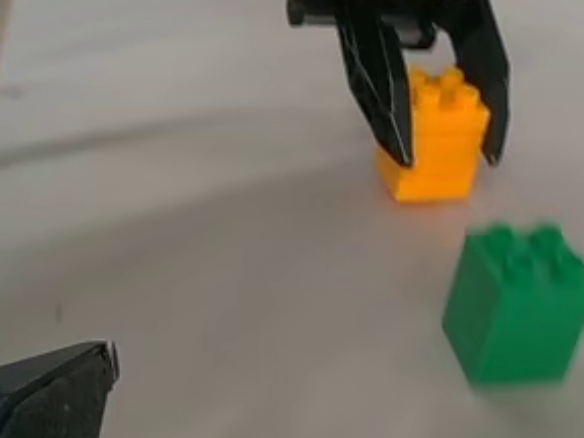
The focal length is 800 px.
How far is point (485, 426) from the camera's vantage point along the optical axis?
0.724 feet

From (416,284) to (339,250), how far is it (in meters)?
0.032

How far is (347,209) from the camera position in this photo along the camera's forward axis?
0.317m

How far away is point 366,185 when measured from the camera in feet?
1.098

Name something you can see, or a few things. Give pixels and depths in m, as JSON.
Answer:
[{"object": "orange-yellow cube", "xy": [432, 134], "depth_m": 0.307}, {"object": "green cube", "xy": [518, 303], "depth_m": 0.219}]

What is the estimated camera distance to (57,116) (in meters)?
0.362

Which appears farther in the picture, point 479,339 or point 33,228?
point 33,228

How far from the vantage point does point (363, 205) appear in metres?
0.320

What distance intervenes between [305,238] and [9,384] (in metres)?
0.217

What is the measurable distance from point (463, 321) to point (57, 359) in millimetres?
168

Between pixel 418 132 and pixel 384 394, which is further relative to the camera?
pixel 418 132

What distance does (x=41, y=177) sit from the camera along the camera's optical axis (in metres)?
0.317

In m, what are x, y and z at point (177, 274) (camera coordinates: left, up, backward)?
(0.038, -0.019, -0.271)

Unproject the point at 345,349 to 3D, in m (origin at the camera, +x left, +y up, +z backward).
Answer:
(-0.017, -0.040, -0.245)

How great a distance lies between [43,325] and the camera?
0.244 metres

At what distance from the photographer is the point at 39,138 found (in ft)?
1.129

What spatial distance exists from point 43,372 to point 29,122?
0.288 m

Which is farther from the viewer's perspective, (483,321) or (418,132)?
(418,132)
